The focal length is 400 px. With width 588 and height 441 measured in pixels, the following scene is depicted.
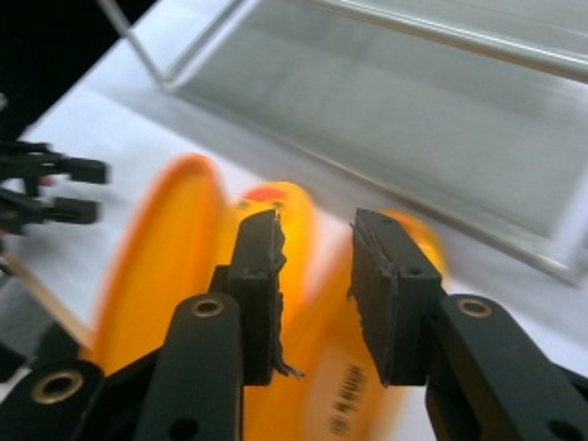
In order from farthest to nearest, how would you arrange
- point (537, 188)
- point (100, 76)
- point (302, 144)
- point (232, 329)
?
point (100, 76), point (302, 144), point (537, 188), point (232, 329)

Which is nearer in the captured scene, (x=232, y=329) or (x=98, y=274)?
(x=232, y=329)

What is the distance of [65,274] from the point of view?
1.350 feet

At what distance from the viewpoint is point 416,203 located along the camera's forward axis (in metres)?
0.362

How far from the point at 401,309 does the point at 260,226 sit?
40mm

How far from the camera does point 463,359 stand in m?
0.061

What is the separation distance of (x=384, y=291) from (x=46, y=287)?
433 mm

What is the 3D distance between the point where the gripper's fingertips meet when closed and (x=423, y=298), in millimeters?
42

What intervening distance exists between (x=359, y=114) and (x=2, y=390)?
19.67 inches

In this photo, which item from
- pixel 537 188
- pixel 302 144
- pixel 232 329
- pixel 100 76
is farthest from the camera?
pixel 100 76

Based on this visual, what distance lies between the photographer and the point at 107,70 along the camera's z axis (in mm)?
533

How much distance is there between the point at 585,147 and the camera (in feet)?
1.171

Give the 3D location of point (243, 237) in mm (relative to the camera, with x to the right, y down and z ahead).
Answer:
(-12, 4, 93)

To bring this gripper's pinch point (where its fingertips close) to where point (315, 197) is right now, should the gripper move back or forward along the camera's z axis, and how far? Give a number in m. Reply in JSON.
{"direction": "forward", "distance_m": 0.279}

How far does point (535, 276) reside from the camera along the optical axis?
323 millimetres

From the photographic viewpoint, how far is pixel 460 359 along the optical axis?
0.063 metres

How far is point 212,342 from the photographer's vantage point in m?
0.061

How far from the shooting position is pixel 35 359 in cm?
45.0

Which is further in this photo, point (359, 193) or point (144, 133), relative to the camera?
point (144, 133)

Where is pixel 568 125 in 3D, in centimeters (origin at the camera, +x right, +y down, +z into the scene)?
(24.9, -8.6, 36.8)

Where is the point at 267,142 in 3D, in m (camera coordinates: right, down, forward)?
(-0.029, -0.084, 0.430)

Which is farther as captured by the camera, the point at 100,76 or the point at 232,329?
the point at 100,76

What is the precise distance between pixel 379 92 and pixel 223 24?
242 mm

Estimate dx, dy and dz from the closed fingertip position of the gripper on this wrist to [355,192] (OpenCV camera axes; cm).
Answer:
(5.3, -3.4, 27.2)

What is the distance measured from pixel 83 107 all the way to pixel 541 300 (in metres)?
0.550

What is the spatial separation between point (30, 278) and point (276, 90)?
0.339 meters

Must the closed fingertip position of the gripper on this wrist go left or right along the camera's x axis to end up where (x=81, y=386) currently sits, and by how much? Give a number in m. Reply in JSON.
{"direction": "left", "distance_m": 0.035}
